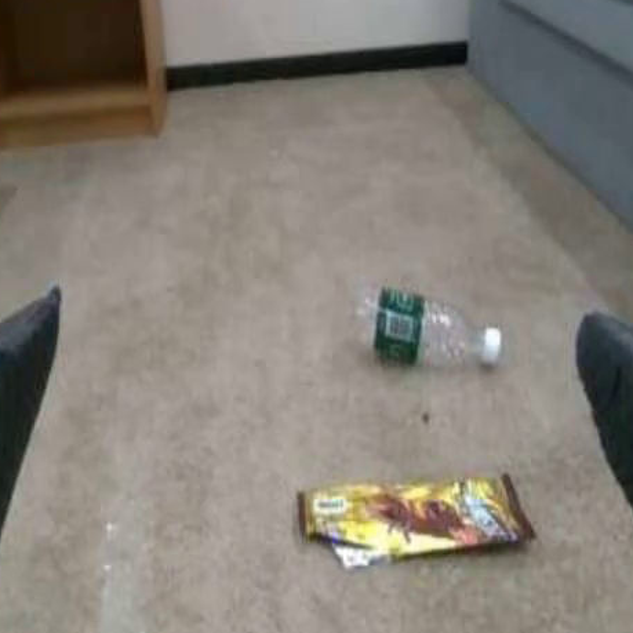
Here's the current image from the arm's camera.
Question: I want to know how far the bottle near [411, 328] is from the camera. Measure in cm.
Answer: The estimated depth of the bottle near [411, 328] from the camera is 80.2 centimetres.

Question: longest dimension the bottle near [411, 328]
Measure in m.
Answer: Physically, the bottle near [411, 328] is about 0.184 metres in length.

